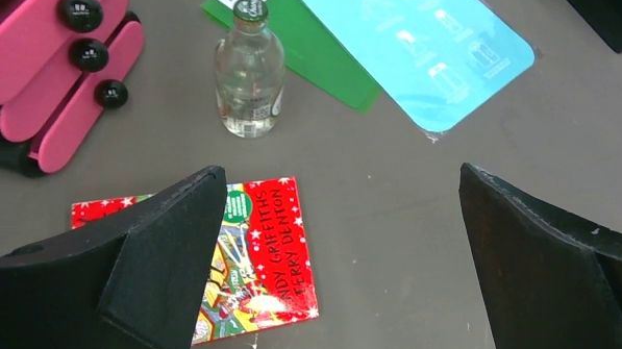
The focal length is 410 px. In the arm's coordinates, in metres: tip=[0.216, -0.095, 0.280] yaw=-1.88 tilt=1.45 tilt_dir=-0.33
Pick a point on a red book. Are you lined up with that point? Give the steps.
Red book: at (250, 255)
Going straight down, the gripper lands at: (290, 296)
Offset right in the picture ≈ -0.038 m
Offset up in the picture ≈ 0.033 m
Picture right, in the arm's axes = (cos(yaw), sin(yaw)) = (cos(-1.88), sin(-1.88)) = (-0.304, -0.953)
Picture up, in the arm's axes = (-sin(yaw), cos(yaw)) = (0.953, -0.304)
Move = offset right × picture right + offset up × picture up = -0.038 × (-0.304, -0.953) + 0.033 × (0.953, -0.304) = (0.043, 0.026) m
Target = tip + move = (0.216, -0.095) + (0.043, 0.026) = (0.259, -0.069) m
Distance to move = √(0.043² + 0.026²) = 0.050 m
Lined up (within 0.02 m)? 0.050 ≥ 0.02, so no
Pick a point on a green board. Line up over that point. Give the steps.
Green board: at (313, 38)
Going straight down, the gripper lands at: (290, 296)
Offset right in the picture ≈ 0.008 m
Offset up in the picture ≈ 0.316 m
Picture right, in the arm's axes = (cos(yaw), sin(yaw)) = (cos(-1.88), sin(-1.88)) = (-0.304, -0.953)
Picture up, in the arm's axes = (-sin(yaw), cos(yaw)) = (0.953, -0.304)
Move = offset right × picture right + offset up × picture up = 0.008 × (-0.304, -0.953) + 0.316 × (0.953, -0.304) = (0.299, -0.104) m
Target = tip + move = (0.216, -0.095) + (0.299, -0.104) = (0.515, -0.199) m
Distance to move = √(0.299² + (-0.104)²) = 0.317 m
Lined up before moving (within 0.02 m)? 0.317 ≥ 0.02, so no
